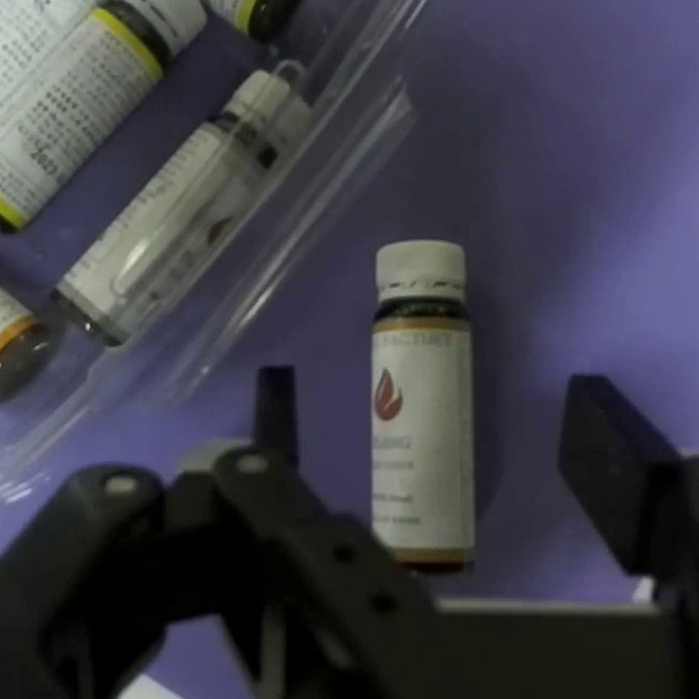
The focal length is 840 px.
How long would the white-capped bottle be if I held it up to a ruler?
3 inches
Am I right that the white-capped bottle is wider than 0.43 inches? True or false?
True
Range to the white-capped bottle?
8 inches
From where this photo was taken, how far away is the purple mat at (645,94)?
9 inches
